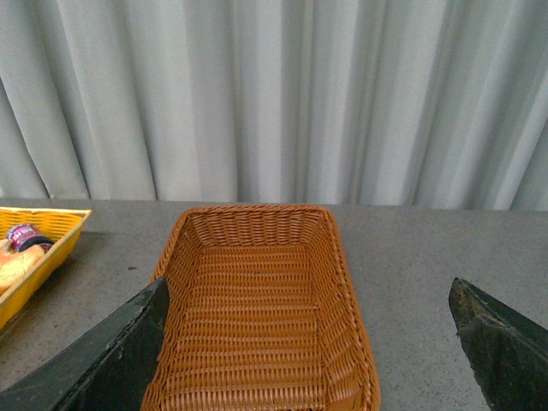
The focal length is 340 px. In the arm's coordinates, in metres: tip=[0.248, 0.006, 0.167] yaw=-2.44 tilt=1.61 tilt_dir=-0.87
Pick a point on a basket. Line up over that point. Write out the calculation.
Basket: at (265, 331)
Spot straight below the gripper: below the image
Offset right in the image: about -0.025 m
Offset up in the image: about 0.217 m
Image right, in the arm's axes = (cos(yaw), sin(yaw)) = (cos(-2.44), sin(-2.44)) = (-0.764, -0.645)
Image up, in the arm's axes = (-sin(yaw), cos(yaw)) = (0.645, -0.764)
Move = offset right * image right + offset up * image up = -0.025 * (-0.764, -0.645) + 0.217 * (0.645, -0.764) = (0.159, -0.150) m
Goal = tip + move = (0.248, 0.006) + (0.159, -0.150) = (0.407, -0.144) m
Length of the move = sqrt(0.159^2 + (-0.150)^2) = 0.219 m
Lined up before moving (within 0.02 m)? 0.219 >= 0.02, so no
